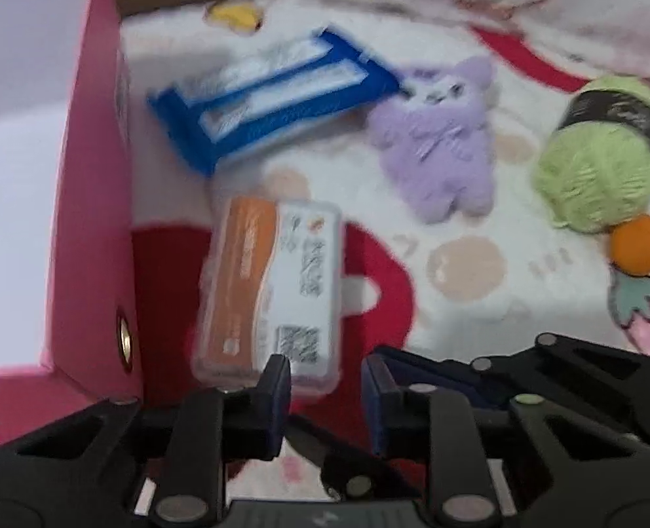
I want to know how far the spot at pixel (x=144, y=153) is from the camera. 0.260 m
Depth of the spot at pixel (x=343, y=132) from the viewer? 0.290 m
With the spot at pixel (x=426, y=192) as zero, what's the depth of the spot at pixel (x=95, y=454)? -0.188 m
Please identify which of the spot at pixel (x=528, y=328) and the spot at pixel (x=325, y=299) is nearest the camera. the spot at pixel (x=325, y=299)
